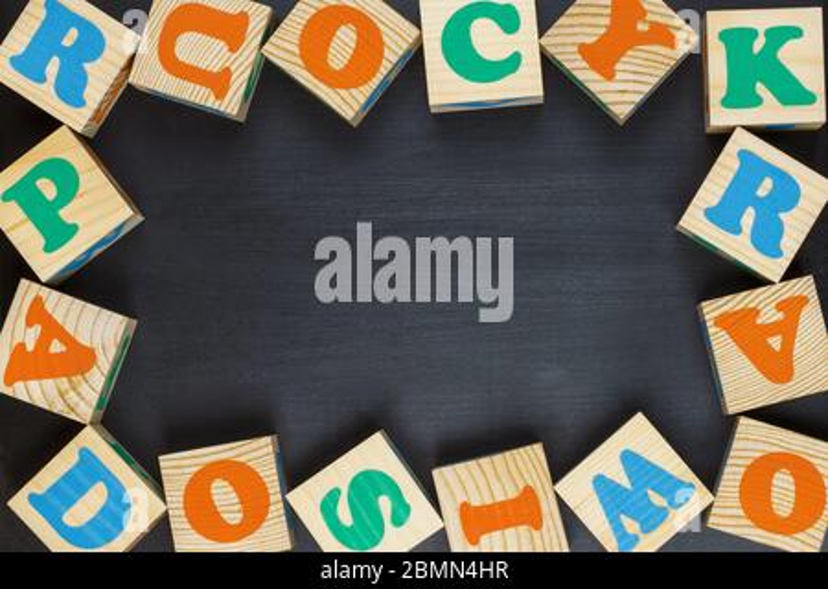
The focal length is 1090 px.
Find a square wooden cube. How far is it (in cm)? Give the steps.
Location: (633, 490)
Edges: (556, 485), (711, 496)
Span in pixels = √((711 - 556)² + (496 - 485)²) = 155 px
Physical span ≈ 5.5 cm
Distance from the camera = focal length × physical span / span in pixels = 1090 × 5.5 / 155 = 38.7 cm
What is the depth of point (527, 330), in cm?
39.6
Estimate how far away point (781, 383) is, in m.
0.382
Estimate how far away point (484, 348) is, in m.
0.397
